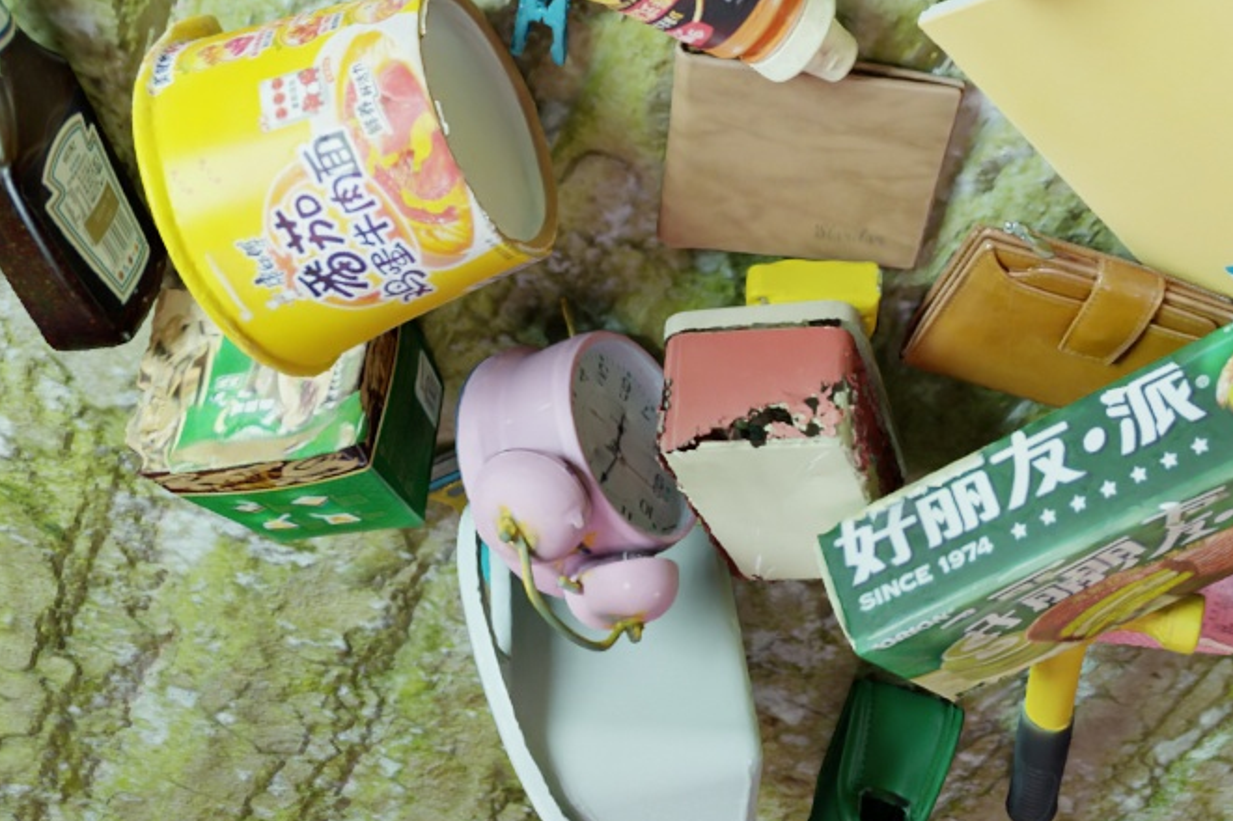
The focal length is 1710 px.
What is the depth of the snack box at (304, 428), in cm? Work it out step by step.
Endpoints: (136, 402), (435, 446)
Real size: about 13.7 cm
Apparent size = sqrt((435 - 136)^2 + (446 - 402)^2) = 302 px
Depth = focal length * real size / apparent size = 1710 * 13.7 / 302 = 77.6 cm
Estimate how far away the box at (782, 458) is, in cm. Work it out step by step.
Endpoints: (781, 303), (781, 580)
Real size: about 12.3 cm
Apparent size = 580 - 303 = 277 px
Depth = focal length * real size / apparent size = 1710 * 12.3 / 277 = 75.9 cm
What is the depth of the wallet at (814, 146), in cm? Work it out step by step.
Endpoints: (665, 144), (954, 169)
Real size: about 11.8 cm
Apparent size = sqrt((954 - 665)^2 + (169 - 144)^2) = 290 px
Depth = focal length * real size / apparent size = 1710 * 11.8 / 290 = 69.6 cm
